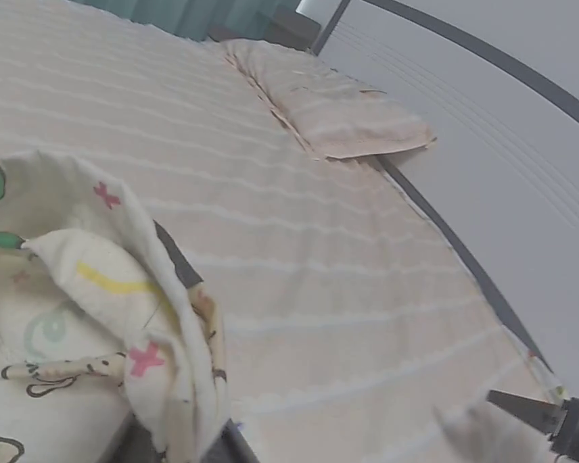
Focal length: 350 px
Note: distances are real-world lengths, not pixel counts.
How long would a straight line from the spot at (82, 50) to the spot at (219, 252) be?
55.2 cm
How long would a straight line from the spot at (147, 144) to the spot at (253, 349) be?
30.8 cm
How long would a straight line from the spot at (308, 446) to the spot at (303, 248) be?
25.6 cm
Depth reading at the spot at (303, 248)?
47.5 cm
How far back from the lens is the spot at (219, 252)?
37.1 cm
Quick one: depth of the spot at (308, 446)?
26.8 cm
Depth difference? the spot at (147, 144) vs. the spot at (253, 349).
13.4 cm
Would you say the spot at (479, 116) sits under 36 cm away from the camera? Write 1 for yes and 0 for no.
0
